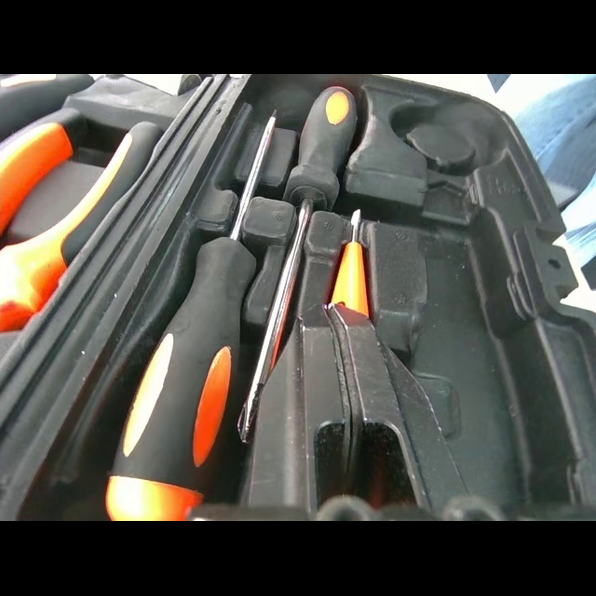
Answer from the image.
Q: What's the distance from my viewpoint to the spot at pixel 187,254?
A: 4.7 in.
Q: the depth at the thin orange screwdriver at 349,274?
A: 4.7 in.
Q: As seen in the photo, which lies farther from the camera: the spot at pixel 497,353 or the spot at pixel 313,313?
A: The spot at pixel 497,353.
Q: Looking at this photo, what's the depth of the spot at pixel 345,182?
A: 6.1 in.
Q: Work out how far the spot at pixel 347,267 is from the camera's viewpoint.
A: 4.8 in.
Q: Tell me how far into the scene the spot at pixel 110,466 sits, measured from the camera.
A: 3.4 in.
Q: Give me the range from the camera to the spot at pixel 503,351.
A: 5.0 in.
